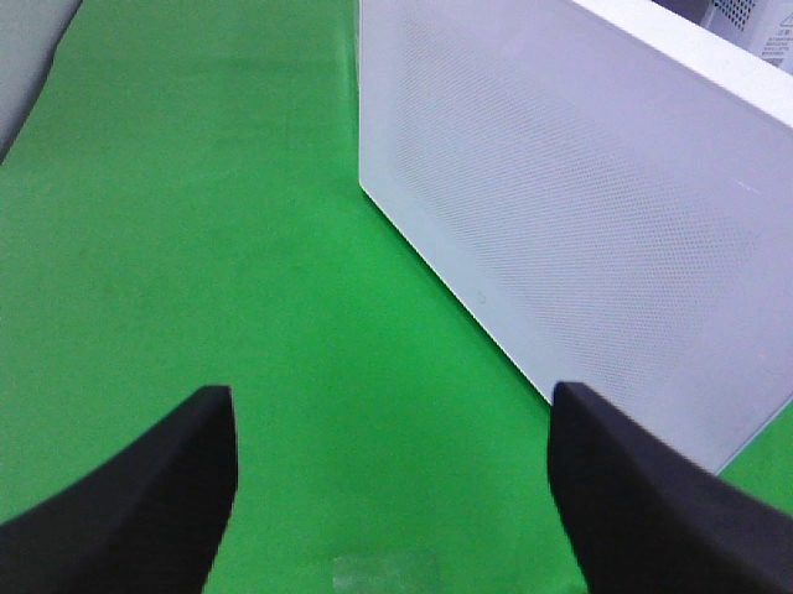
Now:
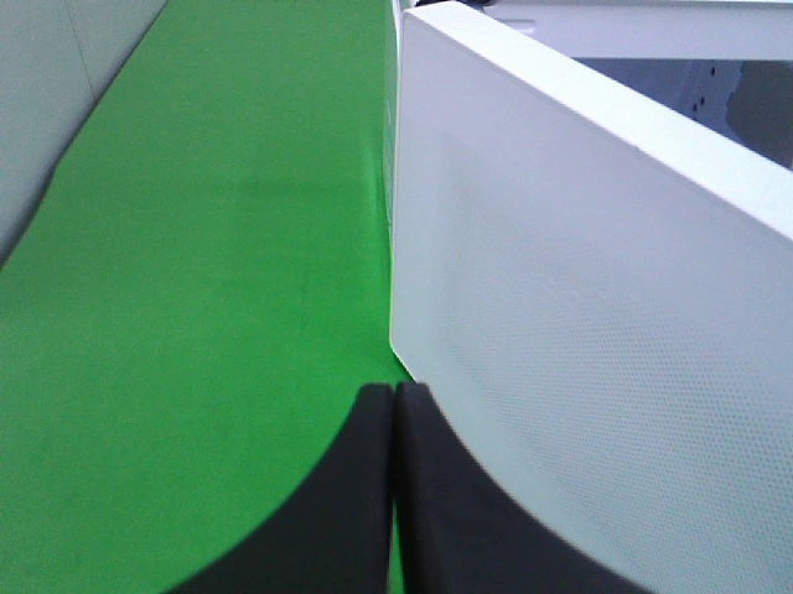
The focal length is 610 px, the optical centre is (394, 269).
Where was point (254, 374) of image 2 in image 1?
[248, 207]
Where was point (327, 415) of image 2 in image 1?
[308, 235]
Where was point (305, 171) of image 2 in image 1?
[283, 51]
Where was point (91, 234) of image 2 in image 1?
[95, 101]
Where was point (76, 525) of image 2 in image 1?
[115, 306]
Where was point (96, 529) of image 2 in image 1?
[131, 308]
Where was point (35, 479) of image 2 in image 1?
[77, 277]
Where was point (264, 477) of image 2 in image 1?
[260, 275]
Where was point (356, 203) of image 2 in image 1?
[329, 78]
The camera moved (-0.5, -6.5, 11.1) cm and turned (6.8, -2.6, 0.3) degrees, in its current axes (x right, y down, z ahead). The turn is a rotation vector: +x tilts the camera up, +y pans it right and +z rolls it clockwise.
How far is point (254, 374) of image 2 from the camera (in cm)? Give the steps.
Match in image 1: (248, 207)
Lens distortion: small
Corrected for the turn = (248, 207) rotated by (-6.8, 2.6, -0.3) degrees = (278, 281)
Shift in y = 281 - 374 = -93 px
Pixels from centre = 281 - 269 = 12 px
Depth = (focal length · move down - pixels from centre · move ahead) / shift = (610 · (-6.5) - 12 · 11.1) / (-93) = (-3965 - 133.2) / (-93) = -4098.2 / (-93) = 44.1 cm
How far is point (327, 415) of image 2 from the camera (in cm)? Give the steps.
Match in image 1: (308, 235)
Lens distortion: small
Corrected for the turn = (308, 235) rotated by (-6.8, 2.6, -0.3) degrees = (336, 308)
Shift in y = 308 - 415 = -107 px
Pixels from centre = 308 - 269 = 39 px
Depth = (focal length · move down - pixels from centre · move ahead) / shift = (610 · (-6.5) - 39 · 11.1) / (-107) = (-3965 - 432.9) / (-107) = -4397.9 / (-107) = 41.1 cm
